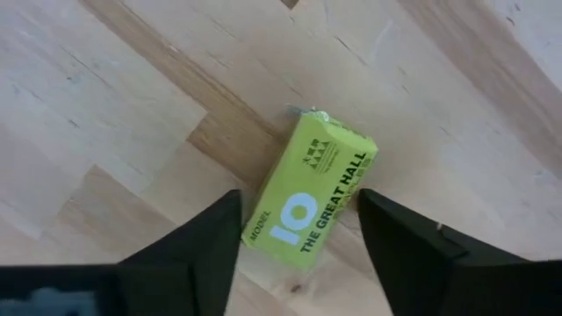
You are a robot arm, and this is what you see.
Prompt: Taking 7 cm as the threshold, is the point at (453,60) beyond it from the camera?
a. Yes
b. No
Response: a.

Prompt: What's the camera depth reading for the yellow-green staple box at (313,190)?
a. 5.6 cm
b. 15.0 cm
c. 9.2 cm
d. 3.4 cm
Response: c.

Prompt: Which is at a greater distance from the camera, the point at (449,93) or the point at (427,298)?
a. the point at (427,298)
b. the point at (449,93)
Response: b.

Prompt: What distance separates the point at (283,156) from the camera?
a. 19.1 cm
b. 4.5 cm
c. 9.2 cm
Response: c.

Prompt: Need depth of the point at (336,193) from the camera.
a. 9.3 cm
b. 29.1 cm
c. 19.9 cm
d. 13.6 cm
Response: a.

